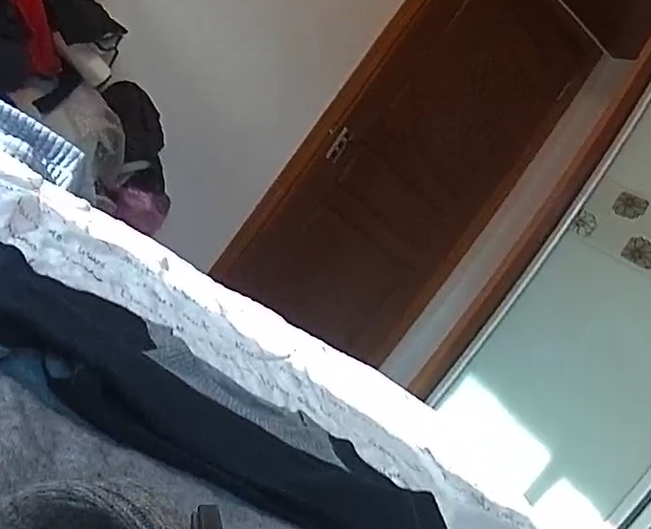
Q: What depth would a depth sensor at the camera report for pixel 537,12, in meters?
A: about 2.98 m
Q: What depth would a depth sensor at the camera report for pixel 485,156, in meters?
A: about 3.11 m
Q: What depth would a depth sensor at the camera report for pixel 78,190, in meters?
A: about 1.16 m
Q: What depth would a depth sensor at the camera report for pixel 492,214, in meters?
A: about 3.20 m
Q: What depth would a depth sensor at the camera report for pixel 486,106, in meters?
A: about 3.04 m
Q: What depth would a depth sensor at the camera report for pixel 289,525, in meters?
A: about 0.45 m
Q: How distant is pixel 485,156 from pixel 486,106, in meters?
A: about 0.22 m
